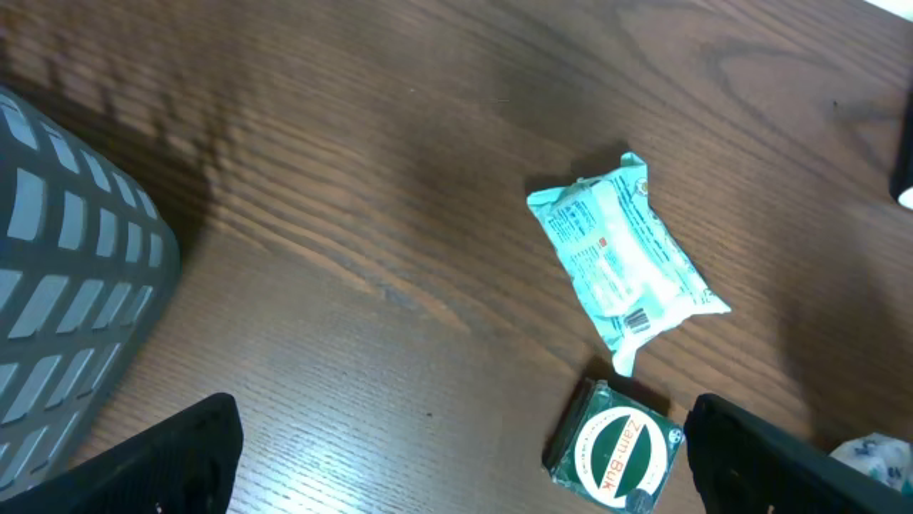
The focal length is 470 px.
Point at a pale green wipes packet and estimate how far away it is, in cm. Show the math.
Pixel: (642, 290)
Edges: (587, 179), (667, 329)
Size in the image = sqrt((667 - 587)**2 + (329 - 179)**2) = 170 px
Physical size ~ 10.0 cm
Distance = focal length * physical size / size in the image = 470 * 10.0 / 170 = 27.6 cm
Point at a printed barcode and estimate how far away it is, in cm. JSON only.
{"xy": [635, 320], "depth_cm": 27.3}
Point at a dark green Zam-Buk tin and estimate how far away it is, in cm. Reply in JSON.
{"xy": [609, 454], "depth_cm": 26.7}
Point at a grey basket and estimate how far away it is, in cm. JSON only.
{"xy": [90, 264], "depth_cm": 17.9}
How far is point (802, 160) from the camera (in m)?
0.33
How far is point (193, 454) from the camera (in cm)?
8.0
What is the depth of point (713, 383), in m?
0.30
